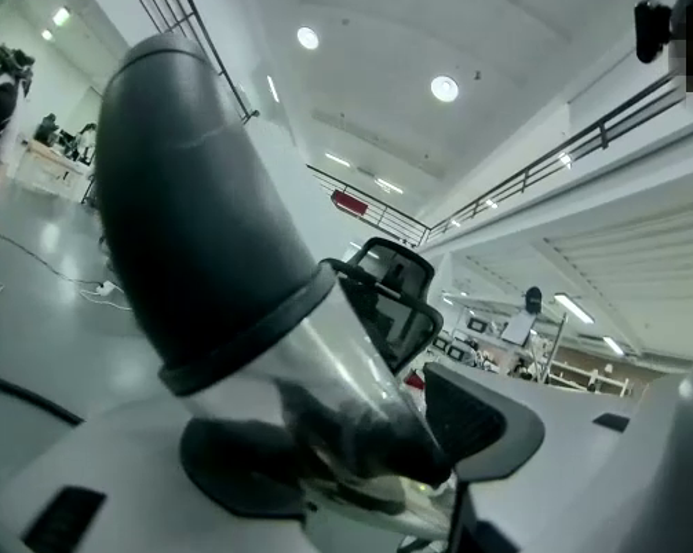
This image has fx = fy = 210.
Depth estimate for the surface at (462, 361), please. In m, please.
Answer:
It's roughly 2.160 metres from the lens.
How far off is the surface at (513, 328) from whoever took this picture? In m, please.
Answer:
About 1.426 metres.
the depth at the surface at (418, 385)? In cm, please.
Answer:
Depth: 319.6 centimetres.
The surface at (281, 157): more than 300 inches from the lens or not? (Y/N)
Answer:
N
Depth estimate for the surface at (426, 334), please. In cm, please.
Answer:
About 73.2 centimetres.
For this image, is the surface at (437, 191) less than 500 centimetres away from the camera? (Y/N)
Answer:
N
